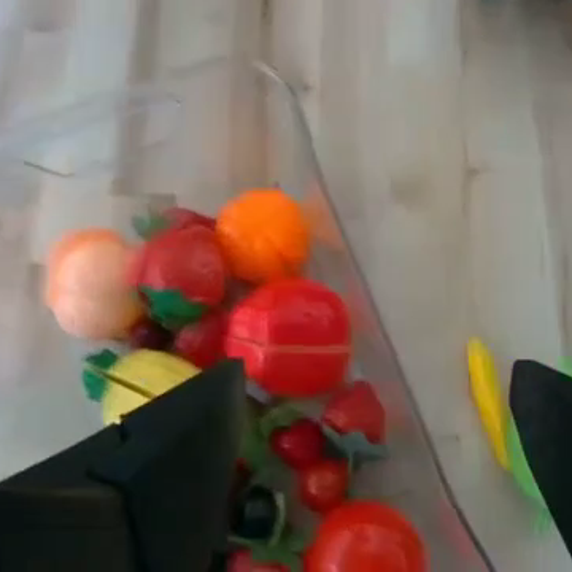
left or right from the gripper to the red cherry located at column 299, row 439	Left.
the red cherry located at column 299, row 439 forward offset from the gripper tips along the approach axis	0.11 meters.
